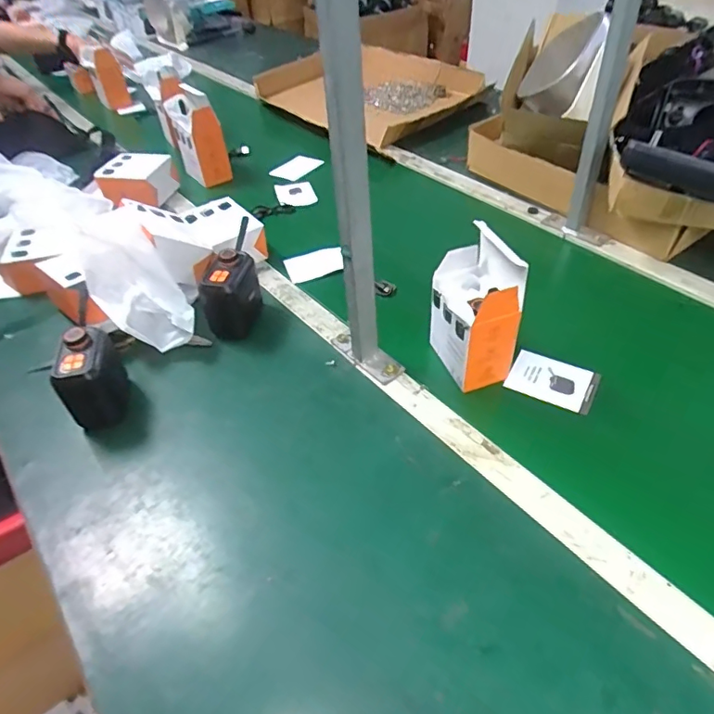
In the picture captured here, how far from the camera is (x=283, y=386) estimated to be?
0.661 m

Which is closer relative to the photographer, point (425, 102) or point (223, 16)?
point (425, 102)

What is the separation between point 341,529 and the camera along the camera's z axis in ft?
1.696

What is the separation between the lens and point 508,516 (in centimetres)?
50.9

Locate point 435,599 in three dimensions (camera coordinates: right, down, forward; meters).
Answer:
(0.068, 0.212, 0.459)

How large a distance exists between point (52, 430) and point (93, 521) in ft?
0.442

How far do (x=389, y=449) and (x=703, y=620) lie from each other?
0.315m

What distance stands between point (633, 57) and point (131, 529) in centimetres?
97.2

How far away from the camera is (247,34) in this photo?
180.0cm

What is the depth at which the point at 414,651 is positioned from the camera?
431 mm

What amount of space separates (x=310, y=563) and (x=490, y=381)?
0.298 m

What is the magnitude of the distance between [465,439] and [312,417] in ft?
0.592

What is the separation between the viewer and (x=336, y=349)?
684 millimetres

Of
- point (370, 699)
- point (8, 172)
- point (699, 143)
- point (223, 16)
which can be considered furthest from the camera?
point (223, 16)

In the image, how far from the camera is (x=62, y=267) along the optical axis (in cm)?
68.6

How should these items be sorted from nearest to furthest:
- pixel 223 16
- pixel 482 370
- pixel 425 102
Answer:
1. pixel 482 370
2. pixel 425 102
3. pixel 223 16

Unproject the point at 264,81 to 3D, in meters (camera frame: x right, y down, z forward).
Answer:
(-0.222, -0.665, 1.266)

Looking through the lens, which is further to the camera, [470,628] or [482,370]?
[482,370]

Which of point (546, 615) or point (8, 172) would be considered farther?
point (8, 172)

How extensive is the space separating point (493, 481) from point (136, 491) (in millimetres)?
373

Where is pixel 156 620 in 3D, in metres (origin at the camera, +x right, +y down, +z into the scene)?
(-0.174, 0.229, 0.457)

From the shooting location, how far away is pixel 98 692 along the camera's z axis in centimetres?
41.7

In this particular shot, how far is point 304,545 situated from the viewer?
504 mm
